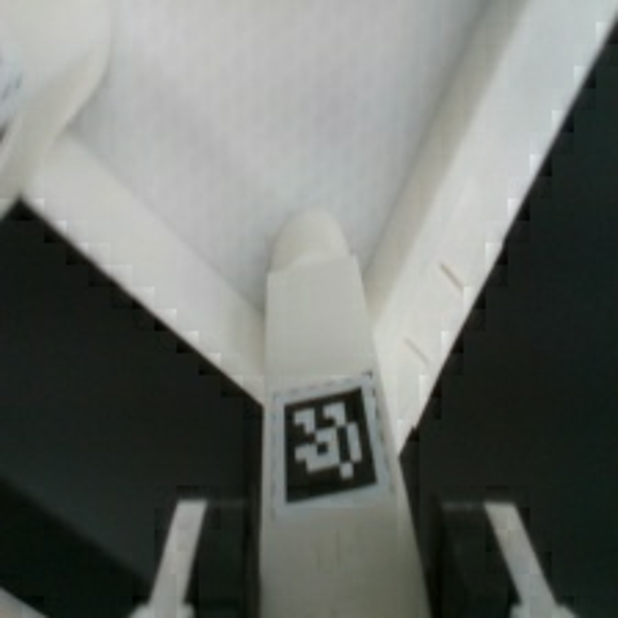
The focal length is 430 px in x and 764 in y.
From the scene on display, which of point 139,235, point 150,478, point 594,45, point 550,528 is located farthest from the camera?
point 550,528

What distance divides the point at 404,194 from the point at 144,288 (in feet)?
0.318

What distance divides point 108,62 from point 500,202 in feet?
0.455

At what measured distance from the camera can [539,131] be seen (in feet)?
0.472

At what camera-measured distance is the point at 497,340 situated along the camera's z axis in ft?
0.641

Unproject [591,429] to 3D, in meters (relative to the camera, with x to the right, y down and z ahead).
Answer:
(0.134, 0.034, 0.211)

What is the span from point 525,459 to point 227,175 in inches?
6.27

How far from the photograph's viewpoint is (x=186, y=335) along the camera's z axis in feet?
0.513

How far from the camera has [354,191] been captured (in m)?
0.171

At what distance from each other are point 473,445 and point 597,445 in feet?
0.207

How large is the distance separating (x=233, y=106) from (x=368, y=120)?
0.166 ft

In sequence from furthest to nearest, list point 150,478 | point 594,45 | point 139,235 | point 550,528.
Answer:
point 550,528 → point 150,478 → point 139,235 → point 594,45

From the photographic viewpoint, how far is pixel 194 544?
0.069 metres

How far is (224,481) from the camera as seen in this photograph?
202 mm

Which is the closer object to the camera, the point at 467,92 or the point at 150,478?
the point at 467,92

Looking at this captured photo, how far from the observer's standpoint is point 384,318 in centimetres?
15.7

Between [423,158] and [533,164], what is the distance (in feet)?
0.120

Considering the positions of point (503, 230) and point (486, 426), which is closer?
point (503, 230)

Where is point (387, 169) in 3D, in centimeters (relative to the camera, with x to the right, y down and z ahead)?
(2.9, -3.0, 17.0)

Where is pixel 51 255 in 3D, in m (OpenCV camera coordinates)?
(-0.102, -0.011, 0.171)

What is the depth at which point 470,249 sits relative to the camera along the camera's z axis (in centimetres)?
15.2

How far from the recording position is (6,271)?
17.1 cm
